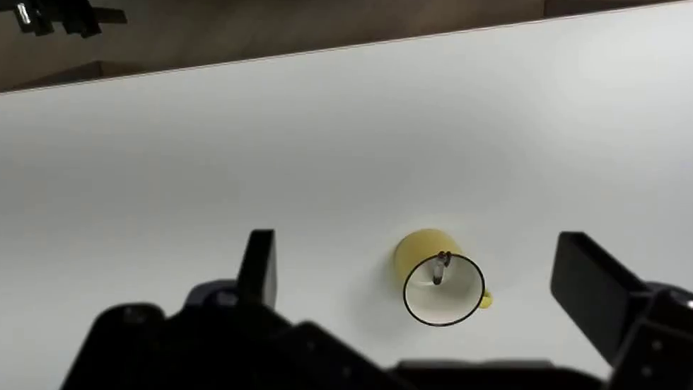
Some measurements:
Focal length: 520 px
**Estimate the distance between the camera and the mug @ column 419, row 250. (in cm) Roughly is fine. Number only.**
62

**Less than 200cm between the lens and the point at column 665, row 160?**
yes

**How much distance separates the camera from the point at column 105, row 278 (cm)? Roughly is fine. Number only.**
64

